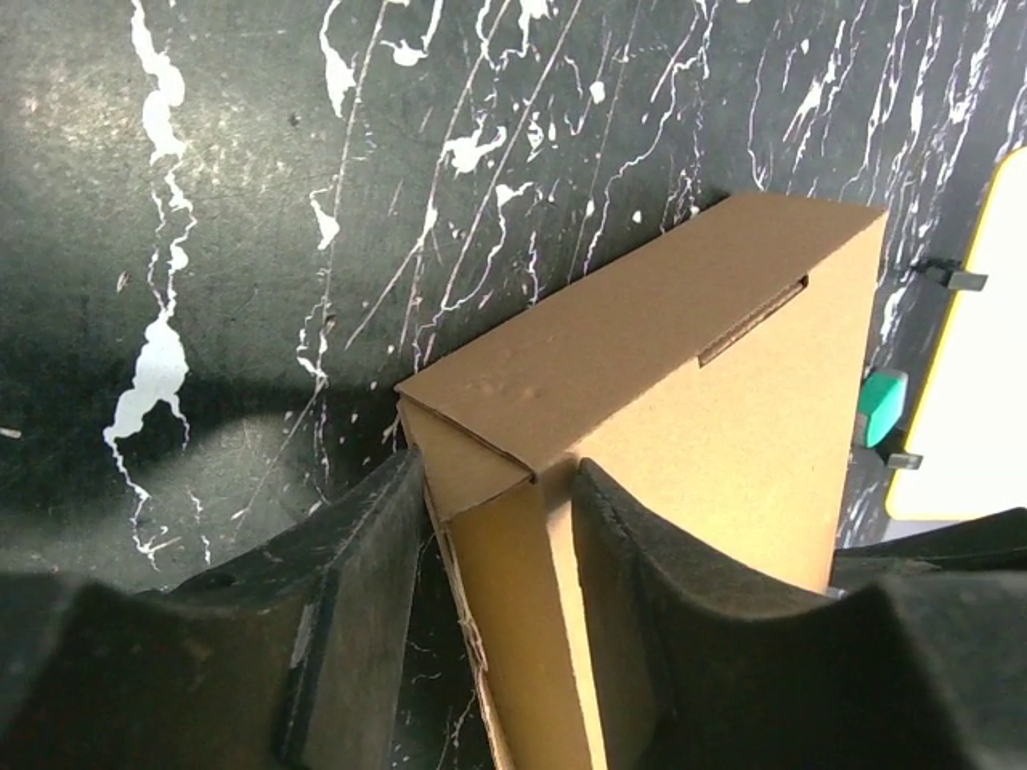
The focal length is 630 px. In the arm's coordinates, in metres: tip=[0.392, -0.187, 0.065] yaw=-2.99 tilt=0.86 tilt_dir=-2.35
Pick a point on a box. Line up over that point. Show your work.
Box: at (697, 368)
Going straight down, the gripper lands at: (494, 469)
Gap right in the image: about 0.062 m
Gap up in the image: about 0.014 m
Image right, in the arm's axes = (cos(yaw), sin(yaw)) = (cos(-2.99), sin(-2.99)) = (-0.989, -0.151)
Image up, in the arm's axes = (-sin(yaw), cos(yaw)) = (0.151, -0.989)
Move = gap right * image right + gap up * image up = 0.062 * (-0.989, -0.151) + 0.014 * (0.151, -0.989) = (-0.059, -0.023) m
Target = tip + move = (0.392, -0.187) + (-0.059, -0.023) = (0.333, -0.210) m
Distance to move = sqrt((-0.059)^2 + (-0.023)^2) = 0.063 m
Lined up before moving (within 0.02 m)? 0.063 >= 0.02, so no
